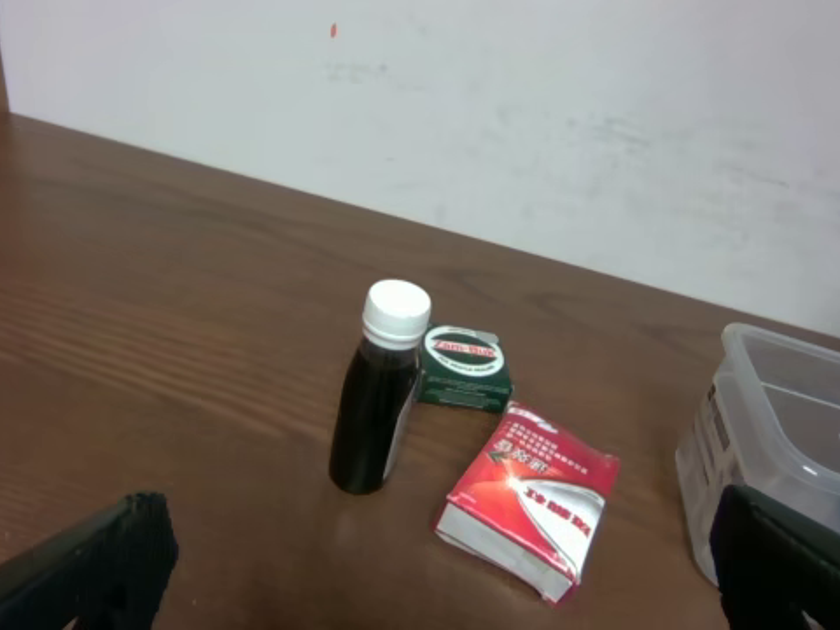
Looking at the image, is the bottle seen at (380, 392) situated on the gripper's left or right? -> left
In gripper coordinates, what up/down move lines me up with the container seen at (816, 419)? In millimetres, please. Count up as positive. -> -124
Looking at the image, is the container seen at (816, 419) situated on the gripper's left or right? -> right
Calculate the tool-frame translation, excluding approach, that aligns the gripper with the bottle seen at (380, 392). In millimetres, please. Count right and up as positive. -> (-23, -77)
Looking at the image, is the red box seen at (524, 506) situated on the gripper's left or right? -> right
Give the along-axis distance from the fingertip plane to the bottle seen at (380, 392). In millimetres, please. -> 152
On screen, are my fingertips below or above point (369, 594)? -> above
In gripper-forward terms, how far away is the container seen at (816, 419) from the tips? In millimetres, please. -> 196
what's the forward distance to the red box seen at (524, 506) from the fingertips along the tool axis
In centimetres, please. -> 13.5
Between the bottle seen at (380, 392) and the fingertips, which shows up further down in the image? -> the fingertips
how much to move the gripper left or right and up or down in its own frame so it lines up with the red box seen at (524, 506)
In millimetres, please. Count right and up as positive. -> (46, -131)
